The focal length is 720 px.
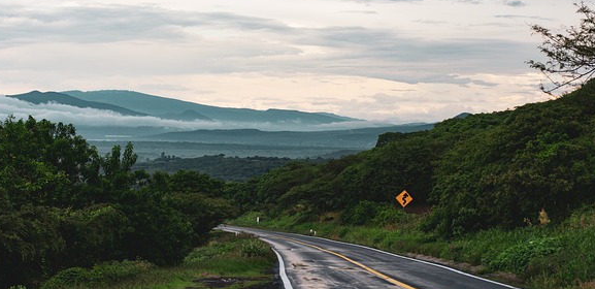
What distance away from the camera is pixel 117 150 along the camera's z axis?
87.8 ft

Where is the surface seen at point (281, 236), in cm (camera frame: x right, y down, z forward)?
(-150, 839, 6517)

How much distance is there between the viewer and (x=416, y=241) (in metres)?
37.3

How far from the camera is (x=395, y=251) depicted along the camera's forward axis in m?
38.3

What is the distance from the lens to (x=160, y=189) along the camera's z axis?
30275 mm

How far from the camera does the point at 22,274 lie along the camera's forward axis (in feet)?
61.9

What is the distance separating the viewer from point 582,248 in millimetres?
19737

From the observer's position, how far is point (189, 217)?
5343 cm

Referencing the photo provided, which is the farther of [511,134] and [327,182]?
[327,182]

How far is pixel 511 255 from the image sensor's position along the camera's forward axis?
2264 cm

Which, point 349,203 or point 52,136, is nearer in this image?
point 52,136

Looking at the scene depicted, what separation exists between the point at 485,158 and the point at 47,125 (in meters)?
21.9

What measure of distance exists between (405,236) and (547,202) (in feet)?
42.3

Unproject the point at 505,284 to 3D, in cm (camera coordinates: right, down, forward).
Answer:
(542, 364, 1877)

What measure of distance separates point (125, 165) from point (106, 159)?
1.07 m

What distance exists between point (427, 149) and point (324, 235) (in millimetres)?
13231

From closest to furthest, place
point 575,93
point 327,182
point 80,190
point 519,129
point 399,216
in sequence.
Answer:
point 80,190, point 519,129, point 575,93, point 399,216, point 327,182

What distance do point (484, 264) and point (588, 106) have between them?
69.2 ft

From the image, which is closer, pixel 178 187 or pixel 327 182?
pixel 178 187

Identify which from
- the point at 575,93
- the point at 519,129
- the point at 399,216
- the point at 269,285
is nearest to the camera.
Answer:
the point at 269,285

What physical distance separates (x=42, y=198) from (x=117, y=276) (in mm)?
3901

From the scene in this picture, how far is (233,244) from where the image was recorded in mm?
46776

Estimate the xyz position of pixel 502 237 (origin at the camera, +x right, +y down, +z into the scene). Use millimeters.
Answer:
(7761, 3530, 27285)
